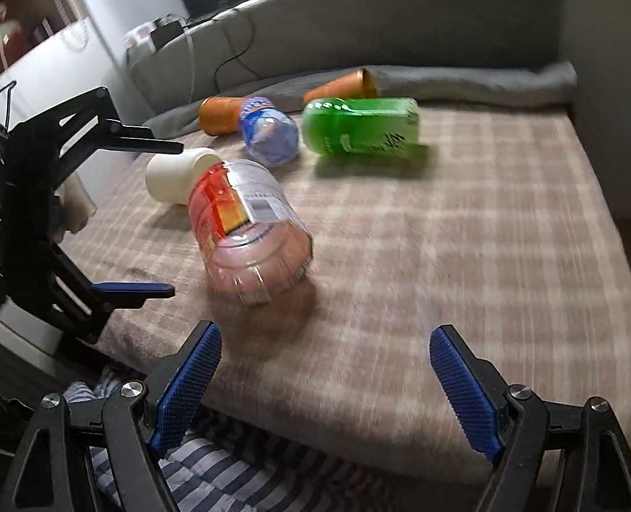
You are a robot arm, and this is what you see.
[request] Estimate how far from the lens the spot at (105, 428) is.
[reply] 2.2 in.
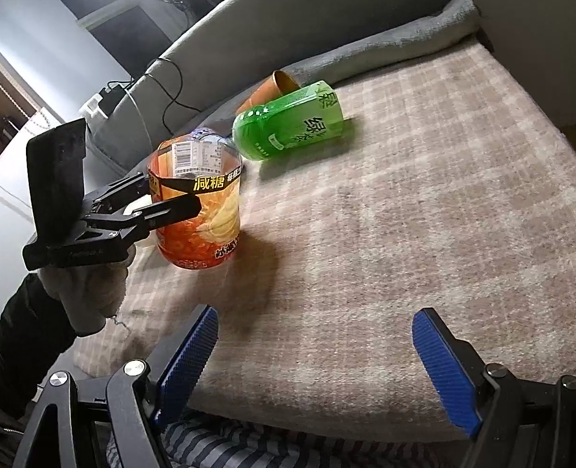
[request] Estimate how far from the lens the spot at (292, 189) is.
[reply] 11.6 in.
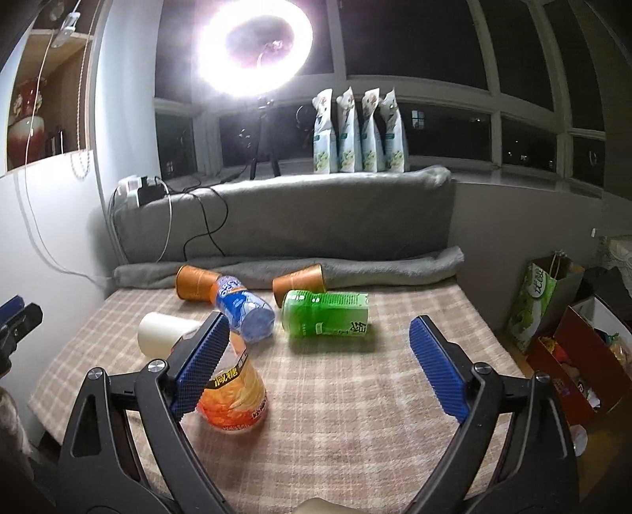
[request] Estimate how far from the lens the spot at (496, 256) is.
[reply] 18.7 in.
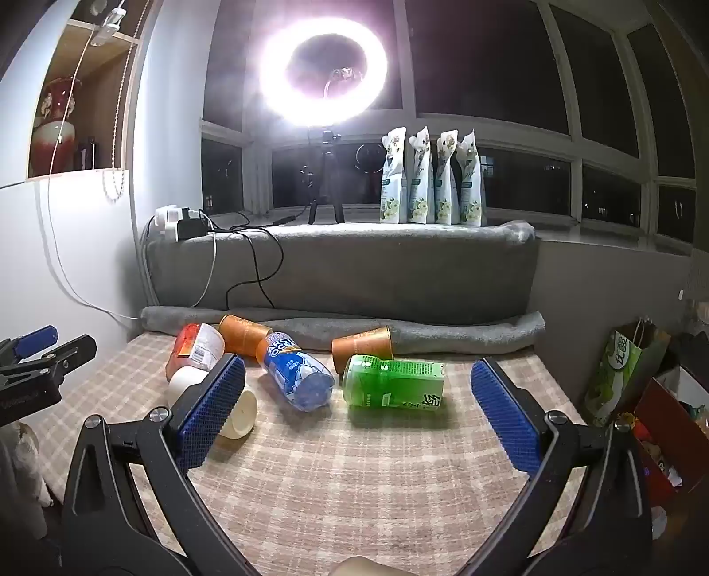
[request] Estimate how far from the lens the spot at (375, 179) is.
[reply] 47.1 in.
